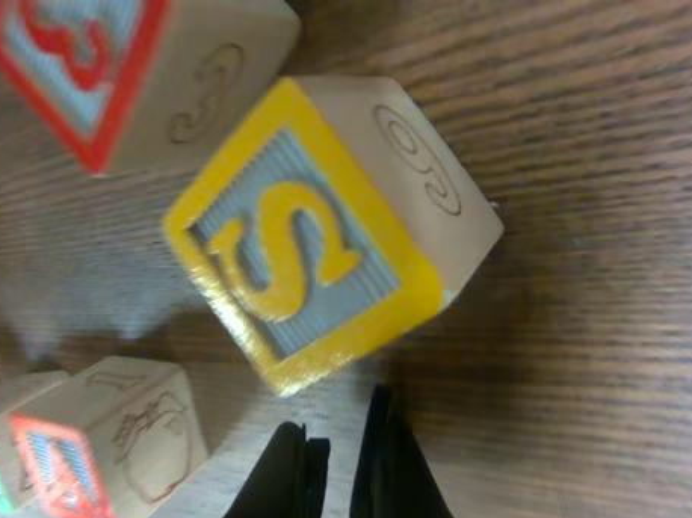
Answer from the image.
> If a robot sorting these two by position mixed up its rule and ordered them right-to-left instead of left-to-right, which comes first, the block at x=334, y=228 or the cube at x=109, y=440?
The block.
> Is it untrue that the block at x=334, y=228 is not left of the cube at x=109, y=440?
No.
